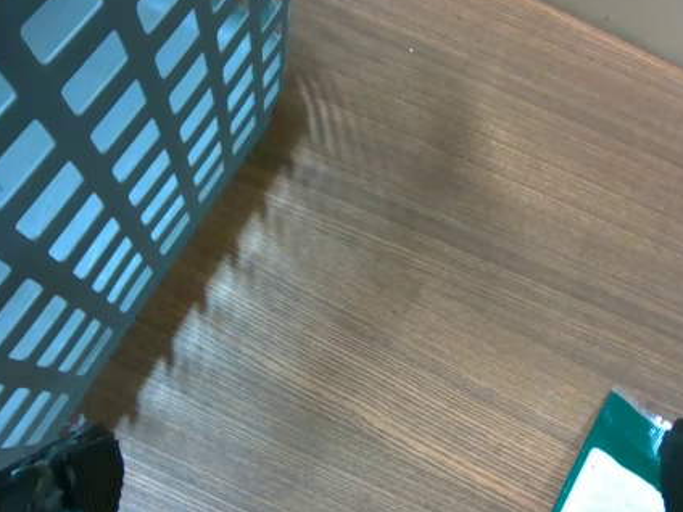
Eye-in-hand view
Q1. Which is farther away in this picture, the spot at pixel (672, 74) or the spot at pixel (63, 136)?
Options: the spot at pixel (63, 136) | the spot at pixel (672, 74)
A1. the spot at pixel (672, 74)

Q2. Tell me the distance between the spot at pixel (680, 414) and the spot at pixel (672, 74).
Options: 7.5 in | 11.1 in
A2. 11.1 in

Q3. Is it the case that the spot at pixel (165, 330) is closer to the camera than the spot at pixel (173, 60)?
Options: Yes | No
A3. No

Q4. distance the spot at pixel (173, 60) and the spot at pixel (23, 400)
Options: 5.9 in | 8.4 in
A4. 5.9 in

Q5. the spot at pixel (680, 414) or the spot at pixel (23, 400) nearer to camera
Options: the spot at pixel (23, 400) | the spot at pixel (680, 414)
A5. the spot at pixel (23, 400)

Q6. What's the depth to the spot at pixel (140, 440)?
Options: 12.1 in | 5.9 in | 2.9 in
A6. 12.1 in

